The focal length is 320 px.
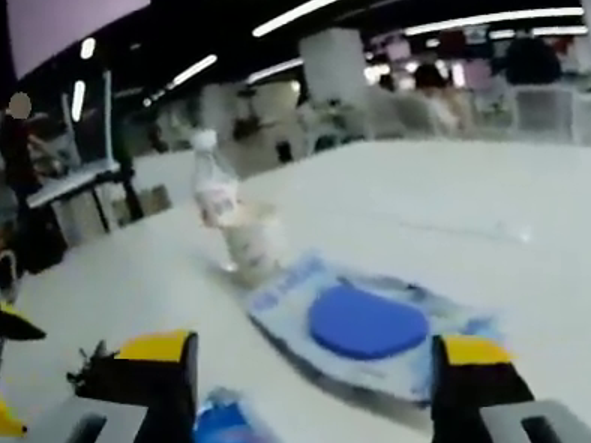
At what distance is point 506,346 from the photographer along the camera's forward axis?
0.188 meters

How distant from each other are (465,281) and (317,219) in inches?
11.13

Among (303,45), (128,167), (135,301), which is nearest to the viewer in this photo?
(135,301)

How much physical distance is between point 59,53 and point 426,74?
7.294ft

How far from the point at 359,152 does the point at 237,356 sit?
84.2 centimetres

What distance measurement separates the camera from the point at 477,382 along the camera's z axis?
0.068 m

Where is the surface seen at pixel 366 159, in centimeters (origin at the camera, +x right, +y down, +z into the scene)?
(19.8, -17.0, 85.8)

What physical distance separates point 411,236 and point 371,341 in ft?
0.674

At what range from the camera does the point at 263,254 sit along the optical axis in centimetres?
33.2

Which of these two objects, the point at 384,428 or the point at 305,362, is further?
the point at 305,362

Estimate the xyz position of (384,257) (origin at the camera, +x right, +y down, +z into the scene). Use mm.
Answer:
(103, 43, 358)

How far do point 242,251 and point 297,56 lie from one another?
5.508 m

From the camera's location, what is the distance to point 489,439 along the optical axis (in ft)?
0.148

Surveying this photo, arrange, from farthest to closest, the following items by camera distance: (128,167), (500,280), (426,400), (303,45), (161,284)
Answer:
(303,45)
(128,167)
(161,284)
(500,280)
(426,400)

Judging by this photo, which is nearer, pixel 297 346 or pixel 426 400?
pixel 426 400

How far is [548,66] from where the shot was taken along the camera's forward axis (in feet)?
5.080

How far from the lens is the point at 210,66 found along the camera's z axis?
493.7cm

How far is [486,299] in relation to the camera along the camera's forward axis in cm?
24.3

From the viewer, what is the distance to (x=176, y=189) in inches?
83.07

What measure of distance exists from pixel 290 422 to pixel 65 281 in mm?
493

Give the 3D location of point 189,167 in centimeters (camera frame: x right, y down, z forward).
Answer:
(-76.0, -37.7, 216.8)

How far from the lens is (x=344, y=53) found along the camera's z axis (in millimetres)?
4839

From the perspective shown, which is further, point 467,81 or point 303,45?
point 303,45
